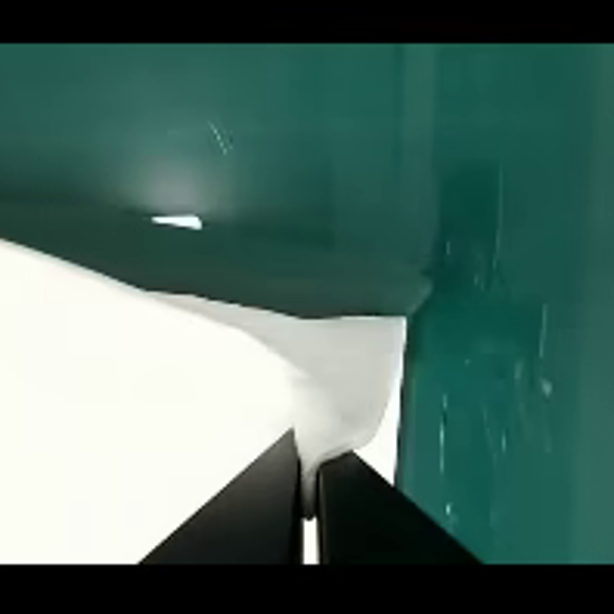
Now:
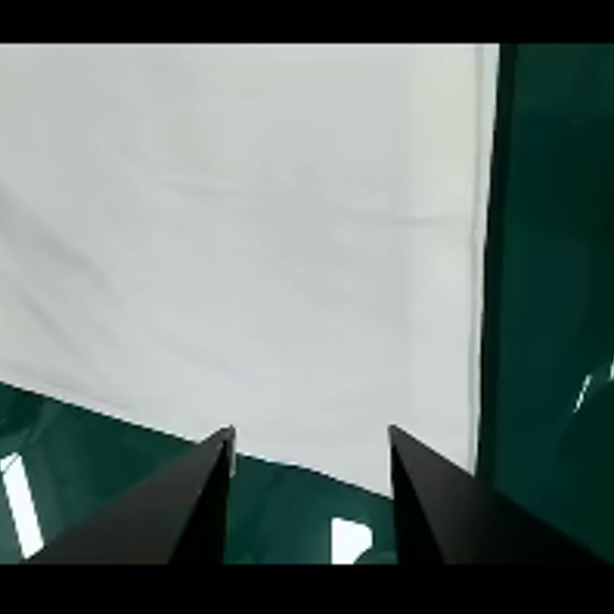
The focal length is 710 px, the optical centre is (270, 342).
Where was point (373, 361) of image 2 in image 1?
out of view
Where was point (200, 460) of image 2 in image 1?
on the gripper
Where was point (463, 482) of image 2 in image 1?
on the gripper
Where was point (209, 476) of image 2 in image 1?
on the gripper
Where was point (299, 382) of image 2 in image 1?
out of view
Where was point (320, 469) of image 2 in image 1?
out of view
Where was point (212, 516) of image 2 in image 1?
on the gripper
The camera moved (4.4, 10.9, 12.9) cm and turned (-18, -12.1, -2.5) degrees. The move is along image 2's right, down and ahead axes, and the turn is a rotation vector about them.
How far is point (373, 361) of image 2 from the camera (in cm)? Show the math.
Same point in image 1: out of view, so can't triangulate
Estimated depth ≈ 28.1 cm
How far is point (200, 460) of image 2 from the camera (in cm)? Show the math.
Same point in image 1: it moves with the camera, so can't triangulate
Estimated depth ≈ 14.6 cm
